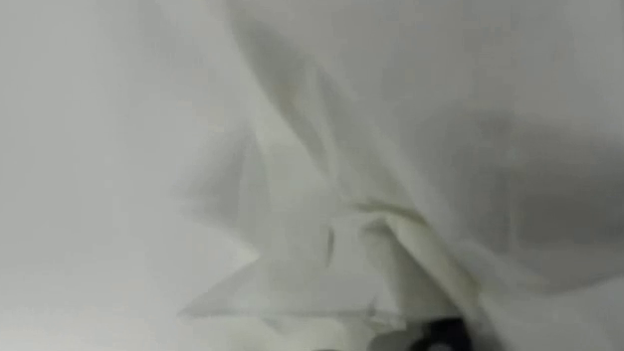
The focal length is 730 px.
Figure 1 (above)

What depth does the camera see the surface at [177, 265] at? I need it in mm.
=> 204
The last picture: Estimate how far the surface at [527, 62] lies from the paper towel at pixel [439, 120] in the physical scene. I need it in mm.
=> 22
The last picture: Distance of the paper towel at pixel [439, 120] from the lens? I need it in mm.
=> 157
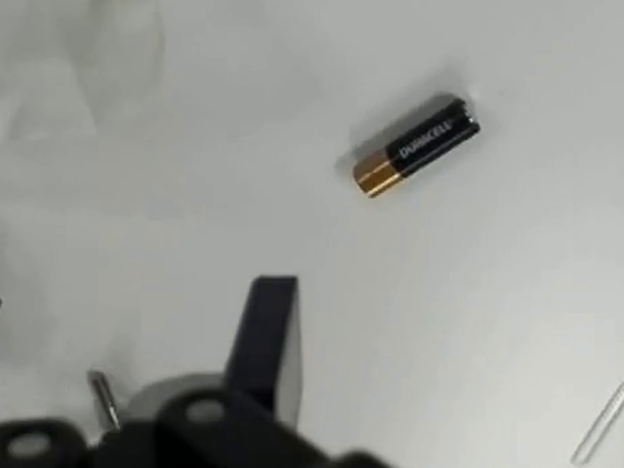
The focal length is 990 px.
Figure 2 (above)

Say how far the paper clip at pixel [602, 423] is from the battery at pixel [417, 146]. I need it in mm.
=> 190
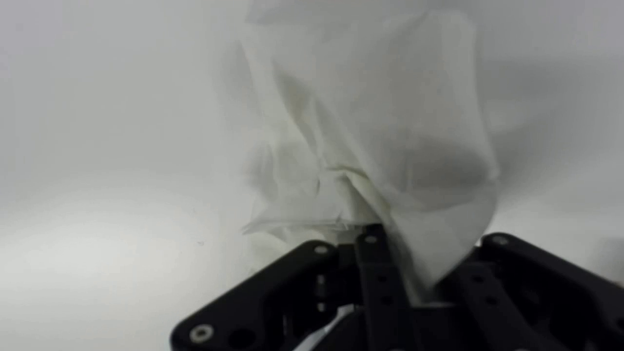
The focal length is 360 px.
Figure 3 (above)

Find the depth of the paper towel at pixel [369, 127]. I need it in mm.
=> 153
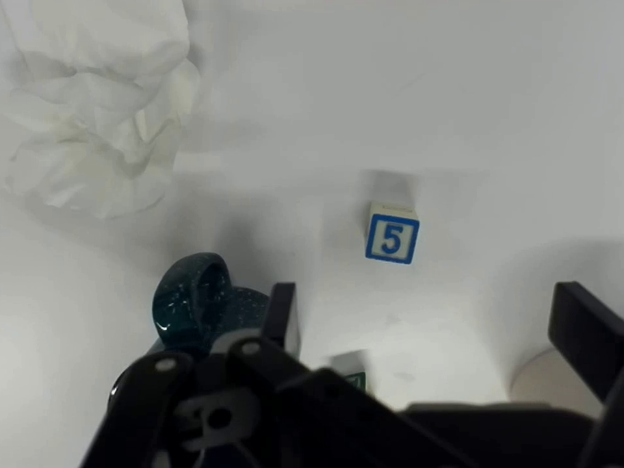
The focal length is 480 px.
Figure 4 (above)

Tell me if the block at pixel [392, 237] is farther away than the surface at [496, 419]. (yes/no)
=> yes
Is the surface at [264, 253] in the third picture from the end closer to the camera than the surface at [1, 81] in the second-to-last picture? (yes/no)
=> no
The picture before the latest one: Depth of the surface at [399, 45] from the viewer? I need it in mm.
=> 141
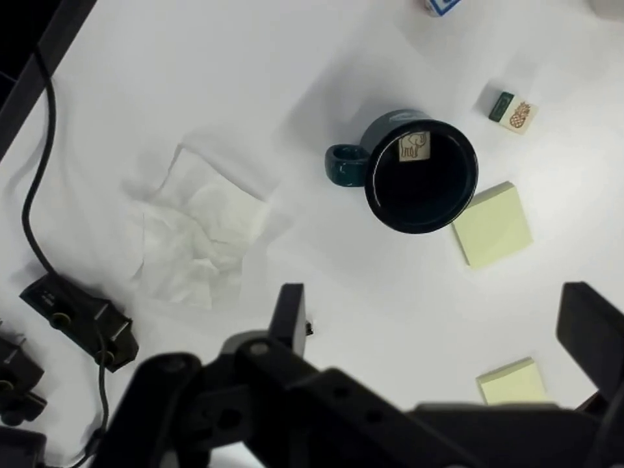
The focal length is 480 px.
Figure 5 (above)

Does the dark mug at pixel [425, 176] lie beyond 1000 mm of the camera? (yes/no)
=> no
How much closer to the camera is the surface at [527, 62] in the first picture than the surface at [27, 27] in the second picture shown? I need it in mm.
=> 181
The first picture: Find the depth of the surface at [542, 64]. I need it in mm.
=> 153
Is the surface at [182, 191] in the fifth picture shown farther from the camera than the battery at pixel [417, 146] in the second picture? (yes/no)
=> yes
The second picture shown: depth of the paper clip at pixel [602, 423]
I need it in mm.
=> 464
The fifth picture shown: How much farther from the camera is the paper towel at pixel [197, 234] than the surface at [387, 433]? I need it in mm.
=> 456
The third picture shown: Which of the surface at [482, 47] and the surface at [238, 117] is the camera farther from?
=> surface at [238, 117]
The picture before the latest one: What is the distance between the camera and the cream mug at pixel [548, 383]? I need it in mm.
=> 306
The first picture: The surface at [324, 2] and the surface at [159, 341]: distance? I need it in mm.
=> 112
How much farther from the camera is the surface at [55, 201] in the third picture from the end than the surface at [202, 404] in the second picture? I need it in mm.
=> 113
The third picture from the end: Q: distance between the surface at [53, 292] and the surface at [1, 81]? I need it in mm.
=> 160
